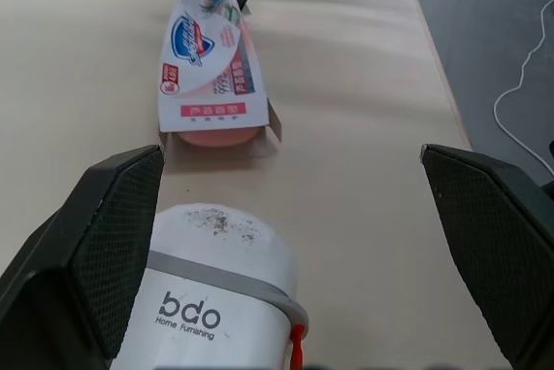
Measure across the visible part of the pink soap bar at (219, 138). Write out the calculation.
Actual size ≈ 3.9 cm
Endpoints: (184, 141), (255, 136)
Size in pixels = √((255 − 184)² + (141 − 136)²) = 71 px
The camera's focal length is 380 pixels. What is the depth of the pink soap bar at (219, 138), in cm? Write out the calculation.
Distance = focal length × actual size / size in pixels = 380 × 3.9 / 71 = 20.9 cm
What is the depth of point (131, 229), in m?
0.077
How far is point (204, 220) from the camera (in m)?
0.148
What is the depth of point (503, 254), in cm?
6.8
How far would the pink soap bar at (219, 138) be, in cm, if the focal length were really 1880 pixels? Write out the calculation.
Distance = focal length × actual size / size in pixels = 1880 × 3.9 / 71 = 103.3 cm
